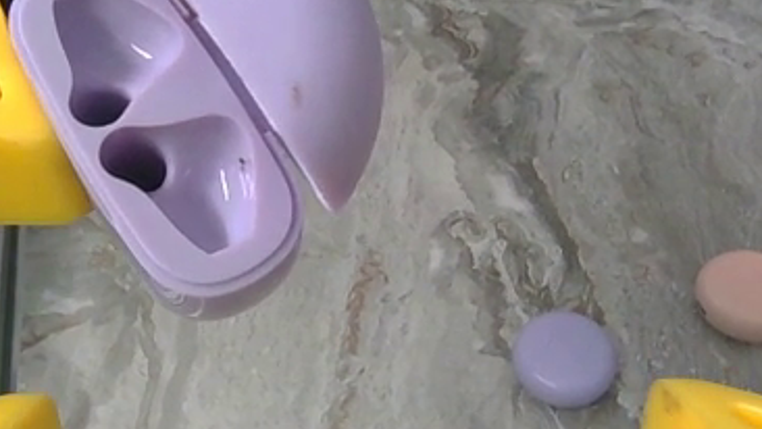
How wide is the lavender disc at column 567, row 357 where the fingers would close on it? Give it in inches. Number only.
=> 1.9
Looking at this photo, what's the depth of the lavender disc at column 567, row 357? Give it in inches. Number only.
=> 15.4
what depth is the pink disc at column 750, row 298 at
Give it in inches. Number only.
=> 15.6
